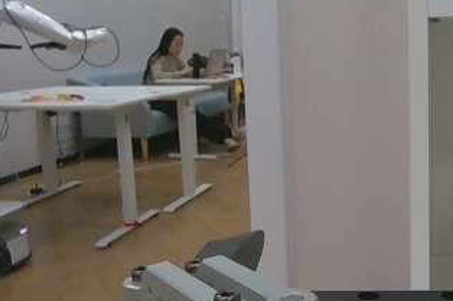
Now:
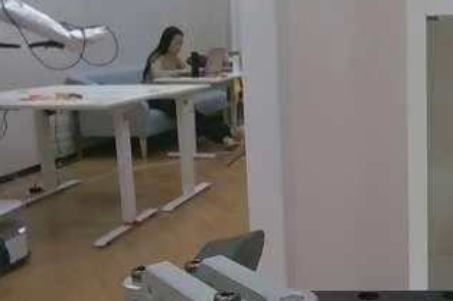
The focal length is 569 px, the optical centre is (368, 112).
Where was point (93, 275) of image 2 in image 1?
[93, 276]
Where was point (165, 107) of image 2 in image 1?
[166, 108]
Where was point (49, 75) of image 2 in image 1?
[51, 76]
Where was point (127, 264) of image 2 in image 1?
[128, 264]
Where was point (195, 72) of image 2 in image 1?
[196, 73]
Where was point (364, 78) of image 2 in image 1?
[365, 79]
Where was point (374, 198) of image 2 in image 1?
[375, 198]
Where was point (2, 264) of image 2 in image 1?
[3, 265]
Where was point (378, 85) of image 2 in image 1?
[380, 86]
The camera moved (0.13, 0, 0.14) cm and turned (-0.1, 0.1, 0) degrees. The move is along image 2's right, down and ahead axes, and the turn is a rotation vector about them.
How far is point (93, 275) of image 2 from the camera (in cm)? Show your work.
Match in image 1: (93, 276)
Lens distortion: small
Corrected for the turn = (93, 276) rotated by (0.1, -0.1, 0) degrees = (92, 275)
Disparity in x = 92 - 93 = -1 px, too small to triangulate
Estimated depth ≈ 257.7 cm
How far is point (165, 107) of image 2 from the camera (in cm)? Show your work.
Match in image 1: (166, 108)
Lens distortion: small
Corrected for the turn = (166, 108) rotated by (0.1, -0.1, 0) degrees = (165, 107)
Disparity in x = 165 - 165 = 0 px, too small to triangulate
Estimated depth ≈ 518.6 cm
